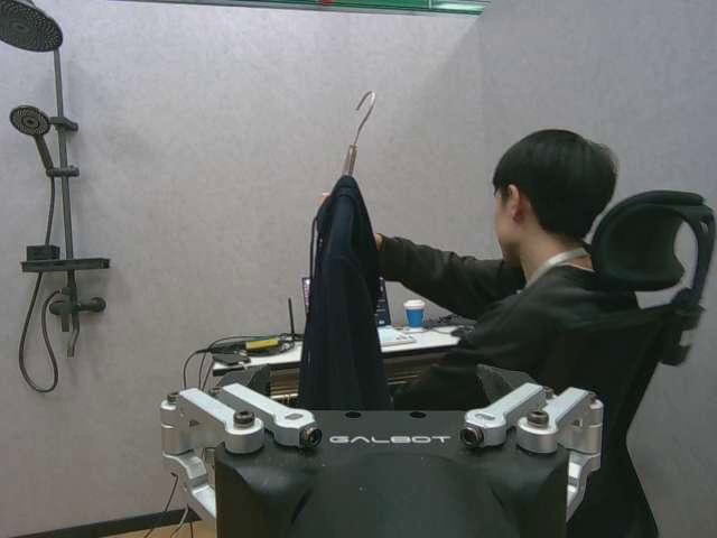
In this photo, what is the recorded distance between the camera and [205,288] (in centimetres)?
148.3

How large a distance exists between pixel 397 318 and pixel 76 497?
4.464 ft

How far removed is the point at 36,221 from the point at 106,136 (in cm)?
39.7

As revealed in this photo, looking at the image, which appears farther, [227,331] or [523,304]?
[227,331]

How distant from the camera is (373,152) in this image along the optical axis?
5.356 ft

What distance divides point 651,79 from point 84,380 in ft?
6.565

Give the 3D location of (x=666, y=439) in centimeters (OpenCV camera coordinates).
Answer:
(79.1, 44.1, 97.4)

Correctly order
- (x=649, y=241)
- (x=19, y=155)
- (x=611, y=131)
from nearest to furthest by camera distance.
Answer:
(x=649, y=241), (x=611, y=131), (x=19, y=155)

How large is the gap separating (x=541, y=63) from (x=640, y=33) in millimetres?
377

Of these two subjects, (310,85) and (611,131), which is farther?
(310,85)

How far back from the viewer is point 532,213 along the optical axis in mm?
686

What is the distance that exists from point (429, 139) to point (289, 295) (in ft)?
2.966

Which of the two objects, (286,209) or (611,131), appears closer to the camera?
(611,131)

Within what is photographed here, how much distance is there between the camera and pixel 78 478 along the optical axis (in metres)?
1.382

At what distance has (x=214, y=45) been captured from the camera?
1505mm

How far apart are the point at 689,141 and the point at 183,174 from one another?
1557 millimetres

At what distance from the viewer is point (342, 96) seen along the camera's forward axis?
5.276 feet

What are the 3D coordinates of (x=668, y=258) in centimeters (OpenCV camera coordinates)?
(47.3, -1.4, 57.7)

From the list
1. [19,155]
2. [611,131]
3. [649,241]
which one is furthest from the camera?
[19,155]

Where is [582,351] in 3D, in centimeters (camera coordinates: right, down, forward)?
(33.7, 12.5, 57.1)

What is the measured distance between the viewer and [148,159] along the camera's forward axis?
1451 millimetres

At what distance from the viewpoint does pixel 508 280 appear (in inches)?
31.71

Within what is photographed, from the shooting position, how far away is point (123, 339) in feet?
4.664
